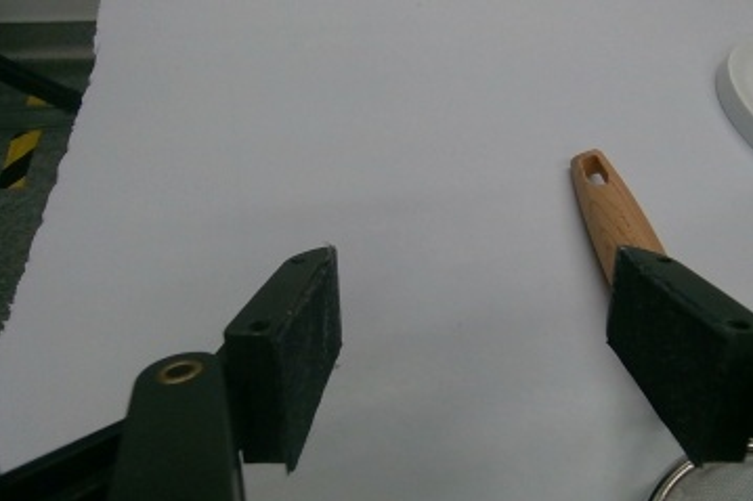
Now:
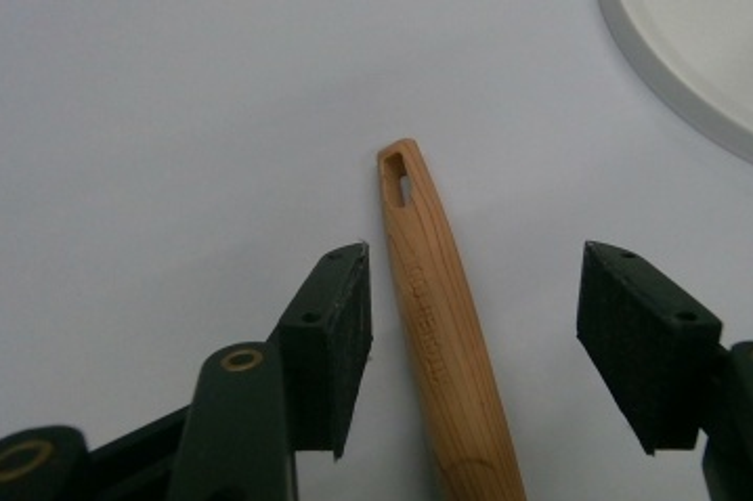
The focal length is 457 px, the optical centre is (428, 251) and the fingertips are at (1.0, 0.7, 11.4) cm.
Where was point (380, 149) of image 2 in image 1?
[573, 157]
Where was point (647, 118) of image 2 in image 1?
out of view
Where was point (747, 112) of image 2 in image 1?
out of view
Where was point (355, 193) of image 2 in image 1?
[553, 184]
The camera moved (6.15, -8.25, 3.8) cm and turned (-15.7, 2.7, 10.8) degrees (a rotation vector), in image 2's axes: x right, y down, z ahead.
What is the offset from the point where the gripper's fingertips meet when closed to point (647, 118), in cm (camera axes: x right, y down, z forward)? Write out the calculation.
Match in image 1: out of view, so can't triangulate
Depth by eye ≈ 18.9 cm
Right of the camera = (x − centre x) × depth ÷ focal length = (647 − 428) × 18.9 ÷ 457 = 9.1 cm
Down from the camera = (y − centre y) × depth ÷ focal length = (118 − 251) × 18.9 ÷ 457 = -5.5 cm
Offset = (right, down, depth) − fingertips = (9.1, -5.5, 18.9) − (1.0, 0.7, 11.4) = (8.1, -6.2, 7.5) cm
Would closing now pinch that exact spot? no
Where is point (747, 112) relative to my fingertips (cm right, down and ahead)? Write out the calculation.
Match in image 1: out of view, so can't triangulate
Depth by eye ≈ 18.5 cm
Right of the camera ≈ 13.1 cm
Down from the camera ≈ -5.7 cm
Offset = (right, down, depth) − fingertips = (13.1, -5.7, 18.5) − (1.0, 0.7, 11.4) = (12.1, -6.4, 7.1) cm
Would closing now pinch that exact spot? no
